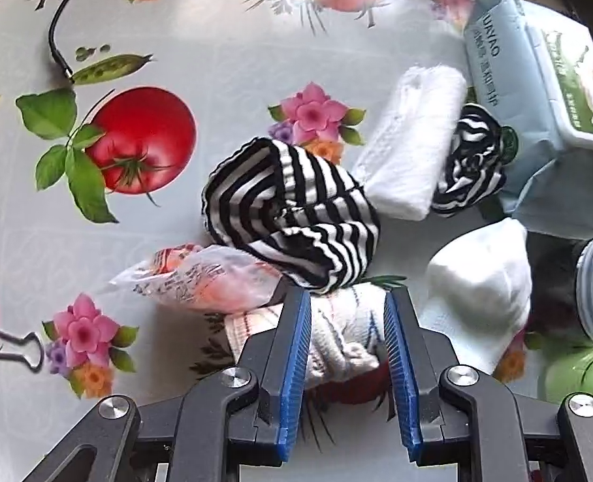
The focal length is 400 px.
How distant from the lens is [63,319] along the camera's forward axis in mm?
196

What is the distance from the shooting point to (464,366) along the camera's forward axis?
0.082m

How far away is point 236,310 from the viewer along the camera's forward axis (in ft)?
0.570

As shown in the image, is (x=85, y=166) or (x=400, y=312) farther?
(x=85, y=166)

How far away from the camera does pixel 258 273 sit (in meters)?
0.171

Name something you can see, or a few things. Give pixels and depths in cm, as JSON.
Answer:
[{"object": "small pink plastic packet", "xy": [209, 279], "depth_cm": 16.5}]

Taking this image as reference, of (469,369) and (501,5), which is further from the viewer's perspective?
(501,5)

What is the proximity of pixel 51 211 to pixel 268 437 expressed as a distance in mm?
197

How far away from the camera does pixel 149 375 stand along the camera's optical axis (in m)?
0.198

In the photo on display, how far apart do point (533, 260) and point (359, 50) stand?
0.610 ft

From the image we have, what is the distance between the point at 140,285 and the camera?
0.172 meters

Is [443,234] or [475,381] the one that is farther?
[443,234]

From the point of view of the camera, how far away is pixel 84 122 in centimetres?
21.5

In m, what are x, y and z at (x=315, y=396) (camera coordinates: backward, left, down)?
(-0.207, -0.008, 0.085)

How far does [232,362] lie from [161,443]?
134 millimetres

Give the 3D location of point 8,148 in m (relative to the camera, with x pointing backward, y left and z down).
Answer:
(-0.204, 0.186, -0.052)

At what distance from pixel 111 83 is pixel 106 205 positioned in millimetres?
79

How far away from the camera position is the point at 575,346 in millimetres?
210
